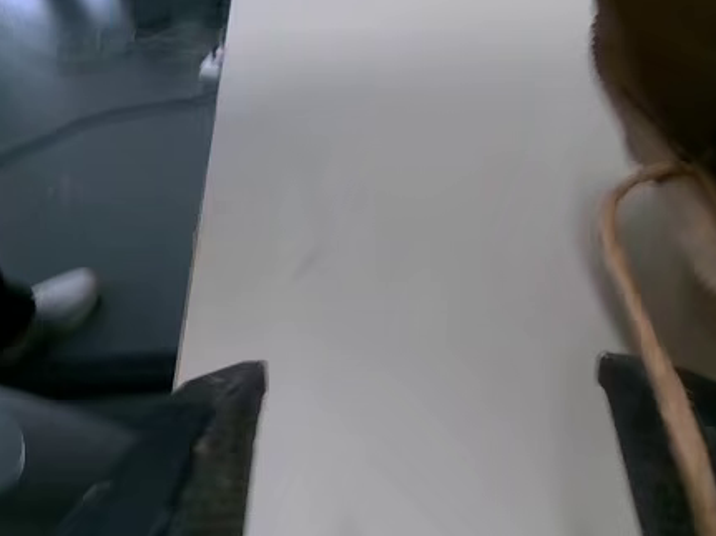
camera to pixel x=396, y=173 distance pls ~27.0 cm
camera to pixel x=554, y=268 distance pls ~22.8 cm
camera to pixel x=238, y=10 distance pls ~37.8 cm
camera to pixel x=610, y=374 distance pls ~9.4 cm
